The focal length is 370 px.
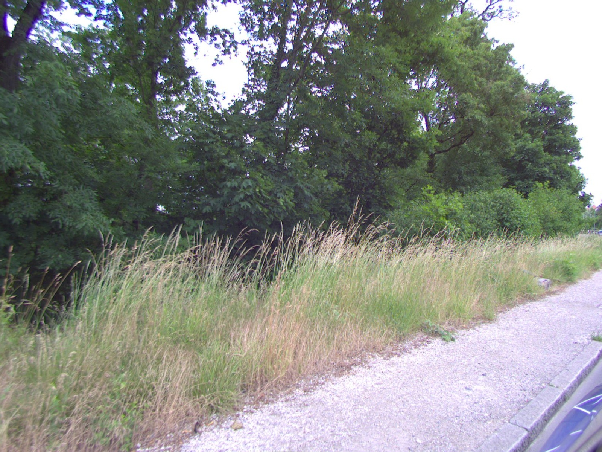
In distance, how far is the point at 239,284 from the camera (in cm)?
1165

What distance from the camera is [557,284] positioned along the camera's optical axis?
8.67 m

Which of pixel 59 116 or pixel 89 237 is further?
pixel 89 237

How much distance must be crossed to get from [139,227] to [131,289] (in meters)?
1.64

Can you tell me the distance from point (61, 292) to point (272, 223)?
18.4 ft

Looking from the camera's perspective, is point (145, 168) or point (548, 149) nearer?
point (145, 168)

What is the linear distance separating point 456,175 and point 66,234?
657 inches

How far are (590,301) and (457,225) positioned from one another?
314 centimetres

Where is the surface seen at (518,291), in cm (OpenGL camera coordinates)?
(402, -117, -711)

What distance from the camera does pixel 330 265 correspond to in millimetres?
5841

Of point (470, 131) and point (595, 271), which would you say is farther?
point (470, 131)

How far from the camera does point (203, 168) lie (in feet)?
31.0

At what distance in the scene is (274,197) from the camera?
8.28 m

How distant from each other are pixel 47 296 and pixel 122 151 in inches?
132

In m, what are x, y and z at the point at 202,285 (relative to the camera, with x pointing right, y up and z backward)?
(-2.90, -1.68, -10.85)

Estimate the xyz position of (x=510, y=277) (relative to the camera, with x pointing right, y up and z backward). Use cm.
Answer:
(398, -94, -728)

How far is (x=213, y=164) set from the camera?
816cm

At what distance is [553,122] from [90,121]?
29299mm

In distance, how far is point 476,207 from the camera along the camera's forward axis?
11932mm

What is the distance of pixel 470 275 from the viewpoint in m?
6.21

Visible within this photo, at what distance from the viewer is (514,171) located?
24.2 m

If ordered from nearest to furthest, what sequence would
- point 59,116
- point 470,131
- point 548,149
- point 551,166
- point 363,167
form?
1. point 59,116
2. point 363,167
3. point 470,131
4. point 551,166
5. point 548,149

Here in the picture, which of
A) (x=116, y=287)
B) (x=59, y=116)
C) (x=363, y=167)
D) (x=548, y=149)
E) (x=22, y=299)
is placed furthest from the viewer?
(x=548, y=149)
